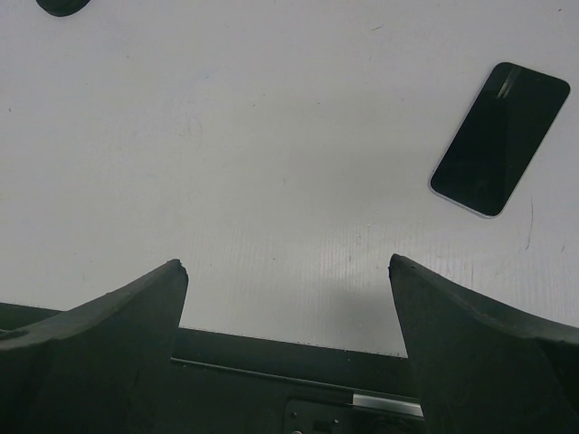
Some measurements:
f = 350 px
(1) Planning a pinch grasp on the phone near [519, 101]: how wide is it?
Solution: 0.069 m.
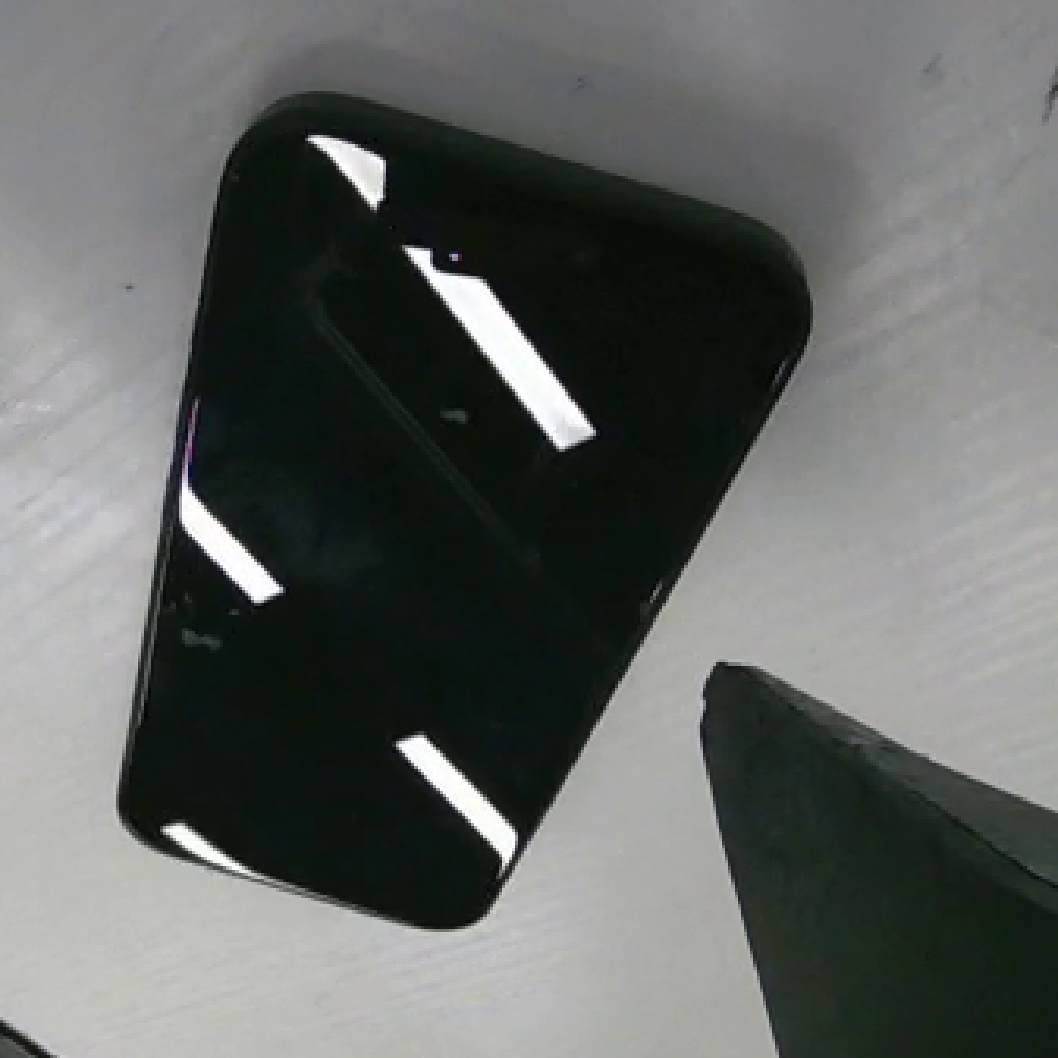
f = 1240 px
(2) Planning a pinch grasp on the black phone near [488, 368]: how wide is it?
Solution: 0.072 m.
